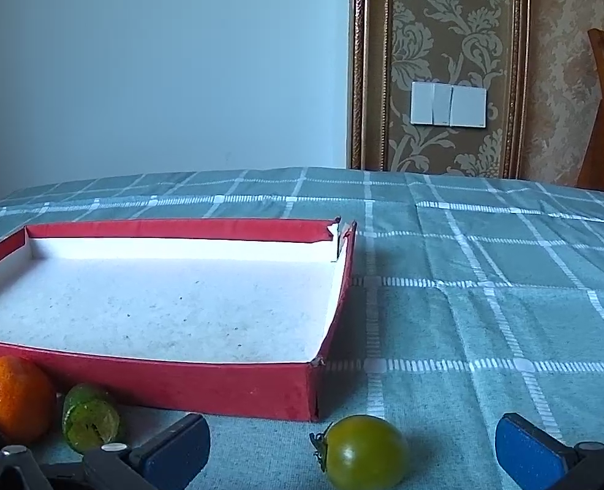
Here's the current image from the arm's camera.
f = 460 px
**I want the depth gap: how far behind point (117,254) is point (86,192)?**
271 mm

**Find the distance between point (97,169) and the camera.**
895 mm

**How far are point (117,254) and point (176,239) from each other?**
59 mm

